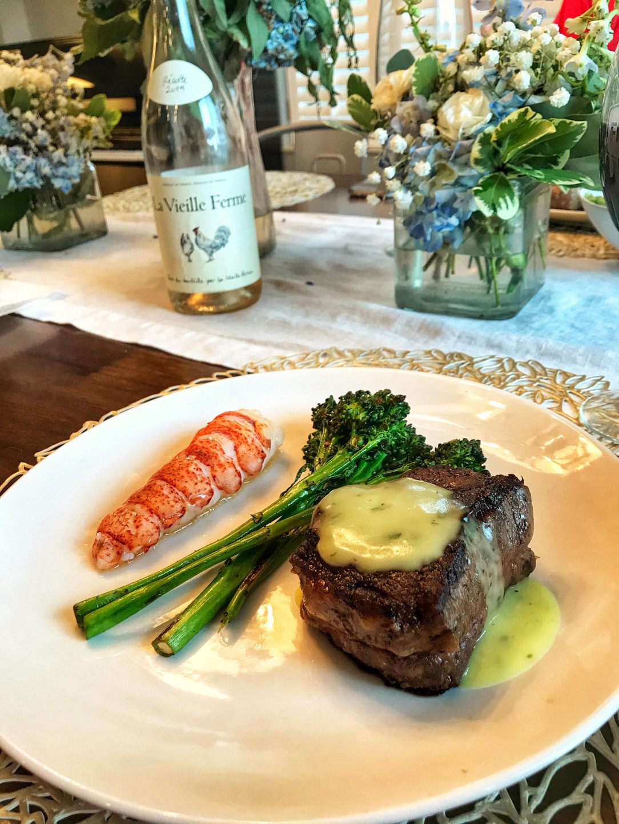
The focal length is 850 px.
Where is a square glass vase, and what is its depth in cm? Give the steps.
Pixel: (478, 262)
Edges: (396, 298), (547, 232)
Span in the image = sqrt((547 - 396)^2 + (298 - 232)^2) = 165 px
Physical span: about 11.2 cm
Distance = focal length * physical span / span in the image = 850 * 11.2 / 165 = 57.7 cm
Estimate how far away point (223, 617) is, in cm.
35.1
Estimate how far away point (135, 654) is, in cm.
33.6
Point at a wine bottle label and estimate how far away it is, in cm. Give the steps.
Pixel: (206, 230)
Edges: (190, 170), (222, 291)
Span in the image = sqrt((222 - 190)^2 + (291 - 170)^2) = 125 px
Physical span: about 8.5 cm
Distance = focal length * physical span / span in the image = 850 * 8.5 / 125 = 57.8 cm
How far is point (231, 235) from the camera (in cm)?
57.6
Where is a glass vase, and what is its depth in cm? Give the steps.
Pixel: (255, 162)
Edges: (242, 63), (268, 253)
Span in the image = sqrt((268 - 242)^2 + (253 - 63)^2) = 192 px
Physical span: about 15.5 cm
Distance = focal length * physical span / span in the image = 850 * 15.5 / 192 = 68.6 cm
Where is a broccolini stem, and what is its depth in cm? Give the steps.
Pixel: (184, 575)
Edges: (85, 626), (311, 511)
Span in the image = sqrt((311 - 85)^2 + (626 - 511)^2) = 254 px
Physical span: about 10.7 cm
Distance = focal length * physical span / span in the image = 850 * 10.7 / 254 = 35.8 cm
